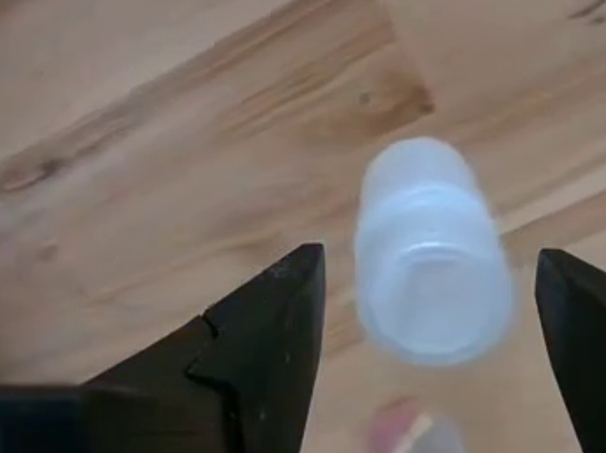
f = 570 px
The picture puts the pill bottle at column 429, row 258 at a depth of 0.11 m.
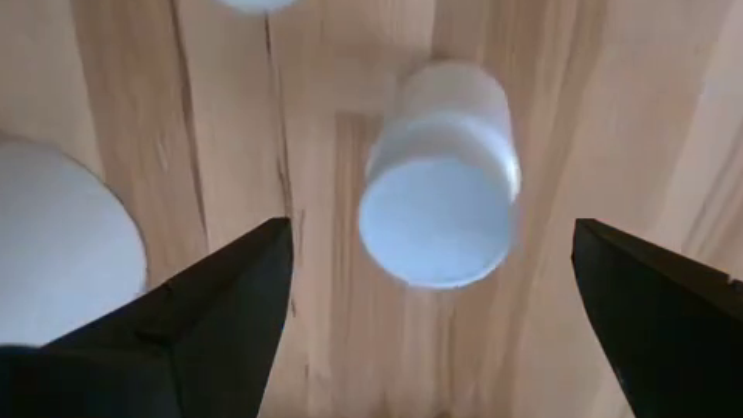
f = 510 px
The picture puts the white-capped bottle at a depth of 0.11 m.
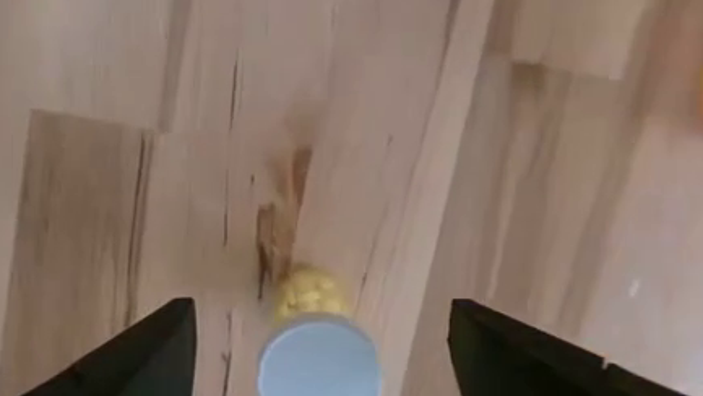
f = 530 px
The picture puts the sixth bottle at column 319, row 377 at a depth of 0.11 m.
